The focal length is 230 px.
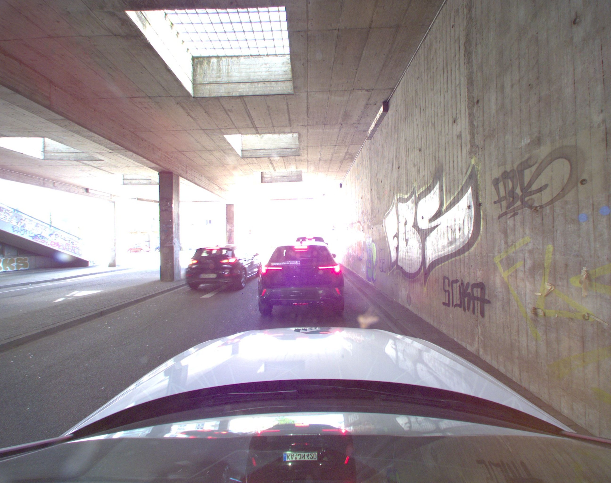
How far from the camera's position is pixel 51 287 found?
28.2 ft

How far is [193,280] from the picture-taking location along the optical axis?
6631 millimetres

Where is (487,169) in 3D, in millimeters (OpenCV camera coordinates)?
(2017, -789, 2598)

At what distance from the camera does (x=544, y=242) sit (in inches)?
78.9

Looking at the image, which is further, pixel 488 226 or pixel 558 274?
pixel 488 226

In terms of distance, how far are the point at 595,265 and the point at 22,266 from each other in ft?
73.4

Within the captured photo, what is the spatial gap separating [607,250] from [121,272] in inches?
712

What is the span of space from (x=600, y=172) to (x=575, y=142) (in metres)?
0.30

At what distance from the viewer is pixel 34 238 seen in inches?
493

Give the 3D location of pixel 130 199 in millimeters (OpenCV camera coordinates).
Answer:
(-13213, -2953, 16795)

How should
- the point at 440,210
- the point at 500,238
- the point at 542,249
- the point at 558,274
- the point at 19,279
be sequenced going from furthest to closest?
the point at 19,279 → the point at 440,210 → the point at 500,238 → the point at 542,249 → the point at 558,274

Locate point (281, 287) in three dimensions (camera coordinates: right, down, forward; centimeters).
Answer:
(-54, 88, 436)

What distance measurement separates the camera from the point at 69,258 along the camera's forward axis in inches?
587

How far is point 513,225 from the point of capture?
229 centimetres

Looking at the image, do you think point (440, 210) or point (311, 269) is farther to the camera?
point (311, 269)

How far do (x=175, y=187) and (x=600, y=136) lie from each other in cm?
1016

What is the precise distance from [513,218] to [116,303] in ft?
24.8

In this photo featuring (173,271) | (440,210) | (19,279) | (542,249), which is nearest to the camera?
(542,249)

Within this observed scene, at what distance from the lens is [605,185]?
1585 mm

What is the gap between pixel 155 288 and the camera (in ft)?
23.6

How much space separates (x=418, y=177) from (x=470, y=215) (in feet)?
5.25

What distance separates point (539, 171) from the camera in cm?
201
